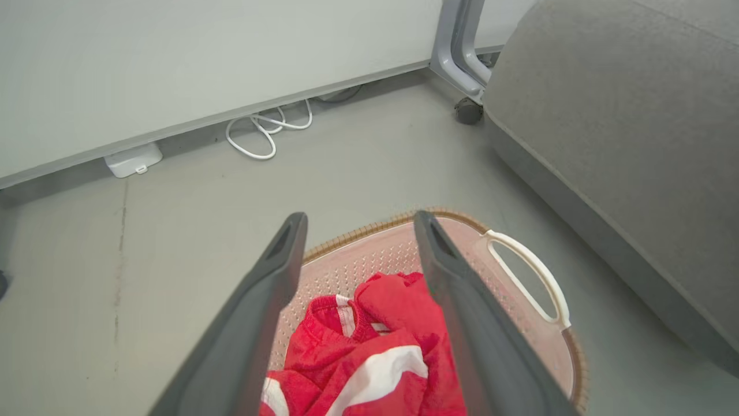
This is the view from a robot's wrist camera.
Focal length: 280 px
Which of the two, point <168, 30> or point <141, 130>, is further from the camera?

Ranking point <168, 30> and point <141, 130> by depth, the farther comes out as point <141, 130>.

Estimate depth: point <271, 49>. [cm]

The distance from the camera to point <271, 49> is 50.8 centimeters.

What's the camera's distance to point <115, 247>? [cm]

In camera coordinates, point <115, 247> has a depth of 45.6 centimeters.

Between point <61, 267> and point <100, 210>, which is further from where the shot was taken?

Of the two, point <100, 210> and point <61, 267>, the farther is point <100, 210>.

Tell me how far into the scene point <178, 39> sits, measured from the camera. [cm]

As far as I can tell, point <178, 39> is 42.9 centimeters from the camera.

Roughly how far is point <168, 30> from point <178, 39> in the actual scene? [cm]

Point <178, 39> lies at a distance from point <168, 30> of about 1.7 centimeters.

